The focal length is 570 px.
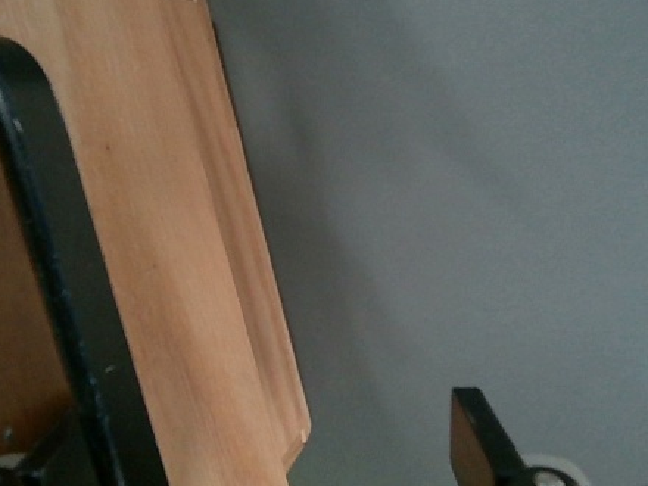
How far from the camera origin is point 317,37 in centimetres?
35.7

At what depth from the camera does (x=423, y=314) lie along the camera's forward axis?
384mm

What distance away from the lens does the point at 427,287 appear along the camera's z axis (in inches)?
14.89

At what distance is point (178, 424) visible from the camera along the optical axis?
0.589ft

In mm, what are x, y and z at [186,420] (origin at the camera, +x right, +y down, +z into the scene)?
(-44, 56, 184)

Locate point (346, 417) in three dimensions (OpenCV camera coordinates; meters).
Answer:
(0.017, 0.129, 0.429)

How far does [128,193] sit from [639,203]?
27.7 cm

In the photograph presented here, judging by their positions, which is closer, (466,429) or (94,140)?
(466,429)

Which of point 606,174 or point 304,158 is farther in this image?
point 304,158

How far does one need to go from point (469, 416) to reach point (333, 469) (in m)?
0.349

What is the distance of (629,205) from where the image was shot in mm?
321

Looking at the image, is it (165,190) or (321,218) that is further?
(321,218)

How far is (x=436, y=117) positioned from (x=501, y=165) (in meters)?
0.049

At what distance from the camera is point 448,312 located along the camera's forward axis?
378 millimetres

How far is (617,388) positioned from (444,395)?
107mm

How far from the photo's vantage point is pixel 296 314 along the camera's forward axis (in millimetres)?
420

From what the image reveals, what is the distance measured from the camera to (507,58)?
321 millimetres
